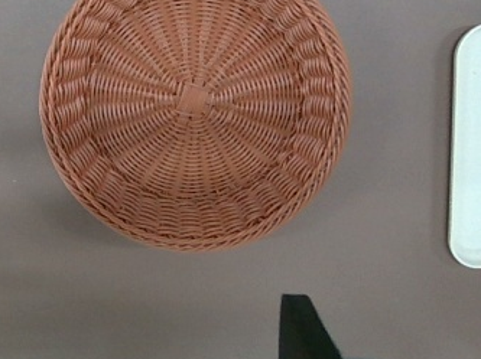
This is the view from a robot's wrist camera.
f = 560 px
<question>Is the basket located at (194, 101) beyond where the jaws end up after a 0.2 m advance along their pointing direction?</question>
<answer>yes</answer>
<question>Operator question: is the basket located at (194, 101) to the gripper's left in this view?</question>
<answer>no</answer>
